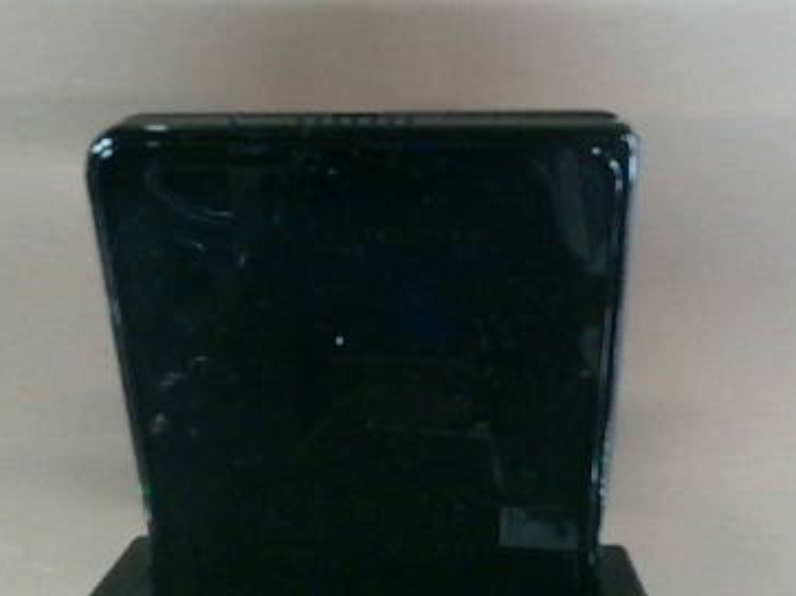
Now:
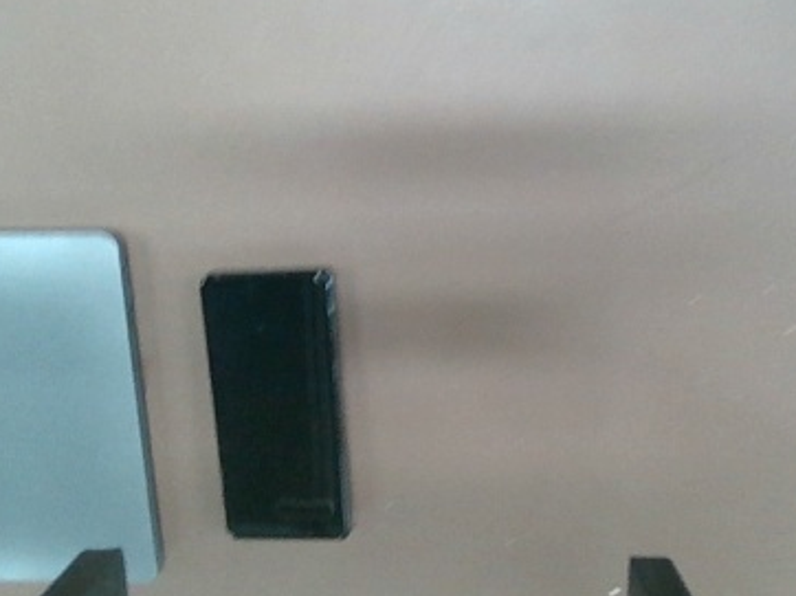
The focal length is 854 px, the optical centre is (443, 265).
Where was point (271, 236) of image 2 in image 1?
[196, 103]
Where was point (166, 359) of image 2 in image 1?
out of view
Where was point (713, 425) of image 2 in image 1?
out of view
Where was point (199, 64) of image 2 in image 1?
out of view
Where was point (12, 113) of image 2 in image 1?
out of view
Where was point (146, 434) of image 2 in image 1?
out of view
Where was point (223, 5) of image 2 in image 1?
out of view
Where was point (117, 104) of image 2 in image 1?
out of view
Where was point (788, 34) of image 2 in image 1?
out of view
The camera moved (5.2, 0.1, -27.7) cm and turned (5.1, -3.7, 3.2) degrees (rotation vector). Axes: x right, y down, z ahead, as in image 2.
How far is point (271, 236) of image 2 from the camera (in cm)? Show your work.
Match in image 1: (196, 103)
Lens distortion: small
With the camera's turn undone = (196, 103) rotated by (-5.1, 3.7, -3.2) degrees = (251, 195)
Shift in y = 195 - 236 = -41 px
Pixels from centre = 195 - 265 = -70 px
Depth = (focal length * move down - pixels from centre * move ahead) / shift = (854 * 0.1 - (-70) * (-27.7)) / (-41) = (85.4 - 1939) / (-41) = -1853.6 / (-41) = 45.2 cm
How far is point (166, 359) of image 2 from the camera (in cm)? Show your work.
Match in image 1: out of view, so can't triangulate
Depth by eye: about 47.6 cm
